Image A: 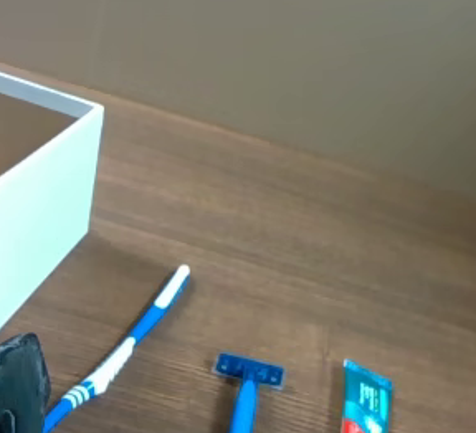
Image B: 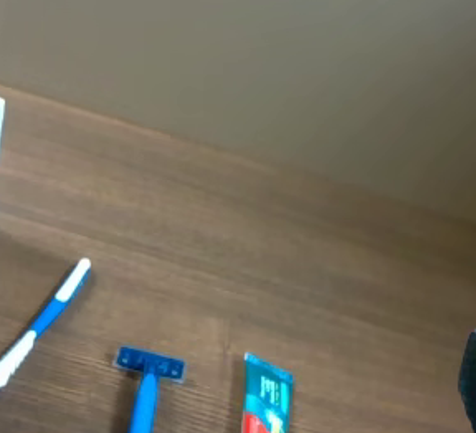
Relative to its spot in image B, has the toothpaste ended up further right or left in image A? right
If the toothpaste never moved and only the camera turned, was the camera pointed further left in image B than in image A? no
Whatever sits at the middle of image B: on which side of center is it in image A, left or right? right
